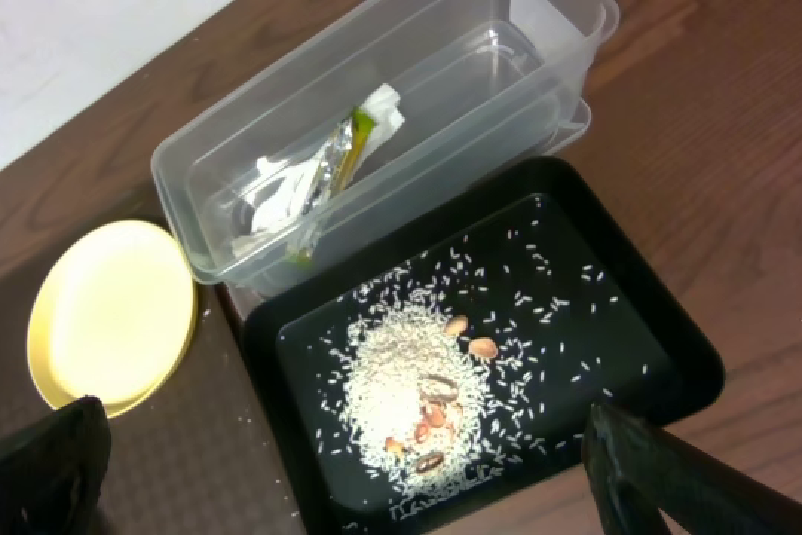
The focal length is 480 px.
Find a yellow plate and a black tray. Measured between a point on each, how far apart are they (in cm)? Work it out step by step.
Yellow plate: at (115, 303), depth ≈ 45.8 cm
Black tray: at (639, 333), depth ≈ 31.3 cm
Gap in the image plane ≈ 41.1 cm
Depth gap = 45.8 - 31.3 = 14.5 cm
Total distance = √(gap in the image plane² + depth gap²) = √(41.1² + 14.5²) = 43.6 cm
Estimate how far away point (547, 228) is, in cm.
35.2
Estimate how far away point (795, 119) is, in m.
0.33
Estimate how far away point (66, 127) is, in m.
0.57
